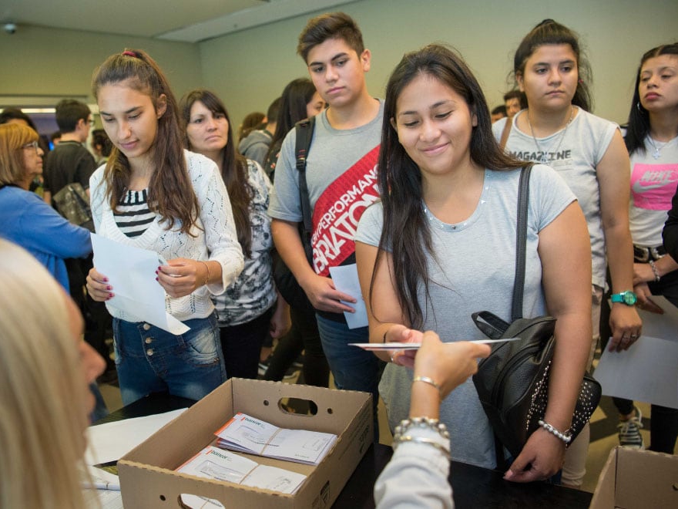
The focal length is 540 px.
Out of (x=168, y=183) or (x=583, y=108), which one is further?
(x=583, y=108)

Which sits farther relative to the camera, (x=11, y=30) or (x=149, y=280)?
(x=11, y=30)

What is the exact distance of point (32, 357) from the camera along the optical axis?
0.60 metres

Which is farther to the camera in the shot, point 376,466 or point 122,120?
point 122,120

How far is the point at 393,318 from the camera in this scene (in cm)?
125

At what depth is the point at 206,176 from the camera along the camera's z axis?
1.59m

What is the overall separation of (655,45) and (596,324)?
4514 millimetres

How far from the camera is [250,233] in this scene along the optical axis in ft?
6.92

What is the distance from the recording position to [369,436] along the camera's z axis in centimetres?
114

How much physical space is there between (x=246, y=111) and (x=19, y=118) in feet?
17.4

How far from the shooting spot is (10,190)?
7.65ft

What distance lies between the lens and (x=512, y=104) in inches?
192

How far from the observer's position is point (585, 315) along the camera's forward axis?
1188 millimetres

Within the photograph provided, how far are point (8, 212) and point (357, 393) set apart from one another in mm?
1927

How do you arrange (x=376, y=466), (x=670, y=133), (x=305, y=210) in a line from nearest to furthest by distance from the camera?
(x=376, y=466) < (x=305, y=210) < (x=670, y=133)

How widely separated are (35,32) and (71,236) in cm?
595

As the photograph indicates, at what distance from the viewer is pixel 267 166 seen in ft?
8.51

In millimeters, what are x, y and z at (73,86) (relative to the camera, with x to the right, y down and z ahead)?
(-3642, -2298, 7365)

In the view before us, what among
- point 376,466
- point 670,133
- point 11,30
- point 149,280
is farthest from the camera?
point 11,30

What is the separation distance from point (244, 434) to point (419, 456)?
60 cm

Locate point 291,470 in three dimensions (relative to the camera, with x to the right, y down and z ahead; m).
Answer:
(-0.10, 0.44, 1.10)

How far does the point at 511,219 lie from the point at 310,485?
689 millimetres

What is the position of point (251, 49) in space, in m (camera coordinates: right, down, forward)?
(-1.38, -3.23, 8.53)
